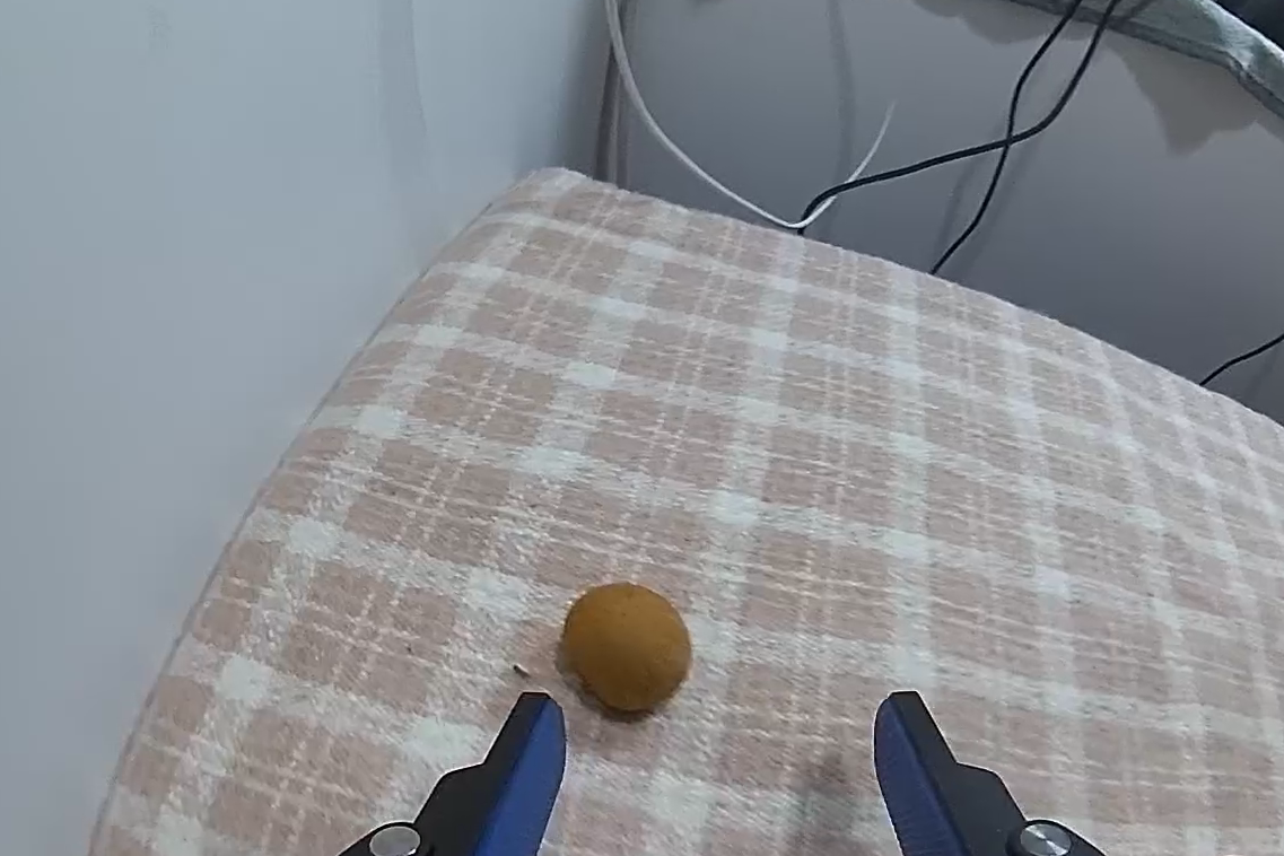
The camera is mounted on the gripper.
Edge to edge, how wide is the tan-brown fruit?
a. 27 mm
b. 3 mm
c. 6 mm
d. 13 mm

a

distance camera the tan-brown fruit
a. 250 mm
b. 71 mm
c. 134 mm

c

